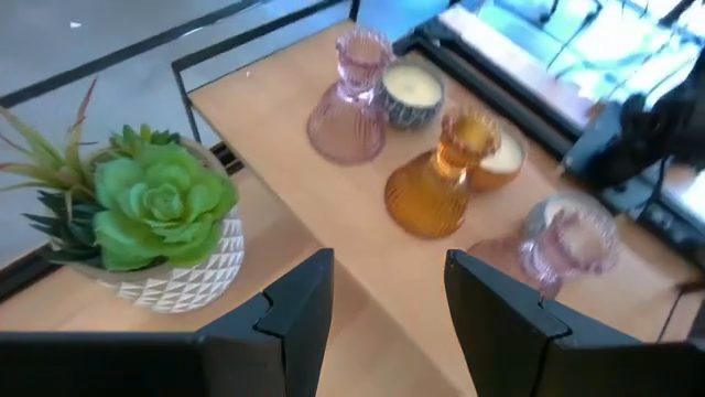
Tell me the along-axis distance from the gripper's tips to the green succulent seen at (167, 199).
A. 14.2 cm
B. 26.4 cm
A.
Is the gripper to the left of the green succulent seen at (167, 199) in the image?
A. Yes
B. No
B.
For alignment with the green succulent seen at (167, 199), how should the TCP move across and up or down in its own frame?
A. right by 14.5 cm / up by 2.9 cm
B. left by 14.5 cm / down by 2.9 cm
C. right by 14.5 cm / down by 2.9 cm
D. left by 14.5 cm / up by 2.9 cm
B.
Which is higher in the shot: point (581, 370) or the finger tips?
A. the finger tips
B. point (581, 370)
A.
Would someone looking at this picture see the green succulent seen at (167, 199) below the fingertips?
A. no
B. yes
A.
